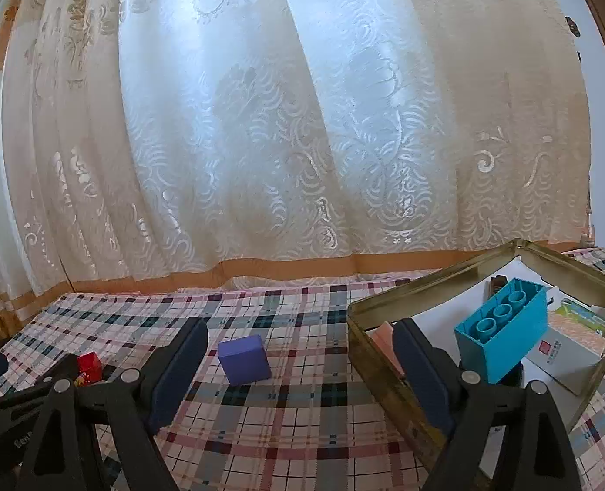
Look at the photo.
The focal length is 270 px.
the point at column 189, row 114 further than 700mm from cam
no

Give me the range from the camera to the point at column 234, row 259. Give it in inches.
around 15.4in

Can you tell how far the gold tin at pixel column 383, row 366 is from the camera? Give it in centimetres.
around 15.5cm

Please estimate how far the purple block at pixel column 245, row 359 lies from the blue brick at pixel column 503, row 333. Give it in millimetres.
around 190mm

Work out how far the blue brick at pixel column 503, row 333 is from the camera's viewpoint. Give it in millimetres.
around 113mm

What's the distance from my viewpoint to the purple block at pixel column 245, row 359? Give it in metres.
around 0.204m

